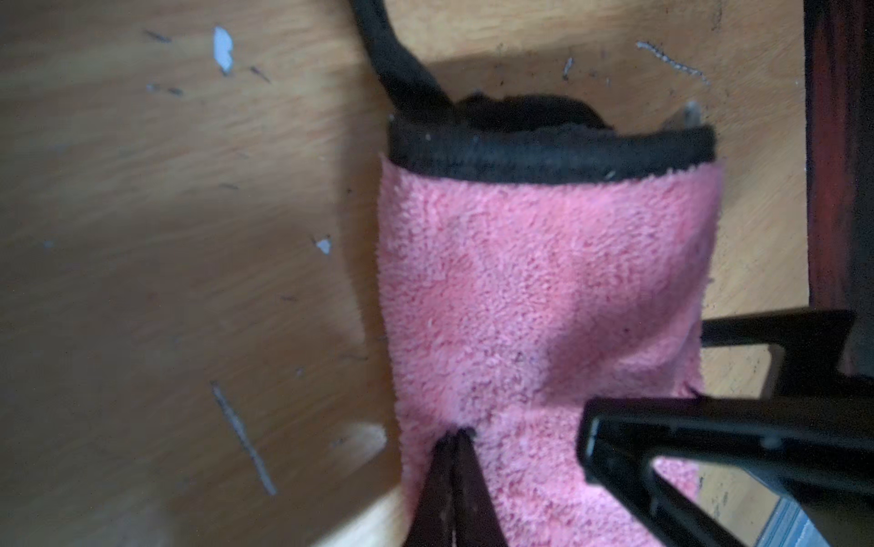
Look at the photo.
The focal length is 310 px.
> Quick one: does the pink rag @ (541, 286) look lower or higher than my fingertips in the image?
Higher.
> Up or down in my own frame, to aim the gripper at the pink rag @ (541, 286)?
Up.
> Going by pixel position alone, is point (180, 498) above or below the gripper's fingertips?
Below.
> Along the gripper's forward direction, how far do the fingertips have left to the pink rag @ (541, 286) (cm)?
1.1 cm.
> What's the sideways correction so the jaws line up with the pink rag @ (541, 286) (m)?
Right by 0.025 m.
